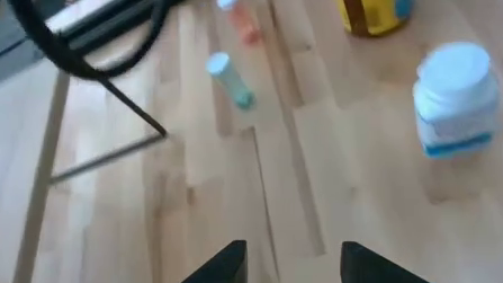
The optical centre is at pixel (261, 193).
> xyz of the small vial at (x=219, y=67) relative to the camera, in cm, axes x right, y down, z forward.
(-4.1, -12.2, 35.5)
